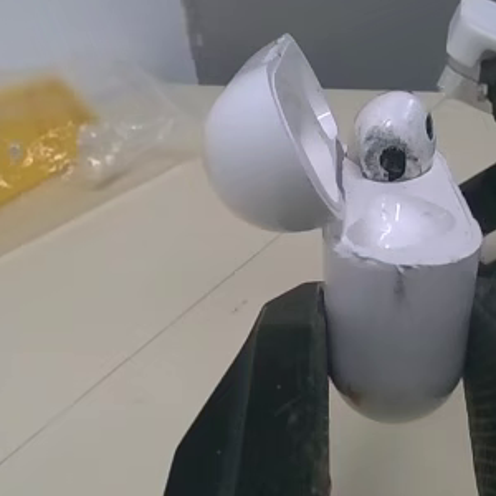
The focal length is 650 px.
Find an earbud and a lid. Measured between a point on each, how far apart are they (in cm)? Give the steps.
Earbud: at (394, 144), depth ≈ 8.6 cm
Lid: at (271, 146), depth ≈ 7.9 cm
Difference in the image plane ≈ 1.5 cm
Depth difference = 8.6 - 7.9 = 0.7 cm
Total distance = √(difference in the image plane² + depth difference²) = √(1.5² + 0.7²) = 1.7 cm
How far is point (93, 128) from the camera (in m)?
0.55
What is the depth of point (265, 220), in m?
0.09
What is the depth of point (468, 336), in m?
0.09
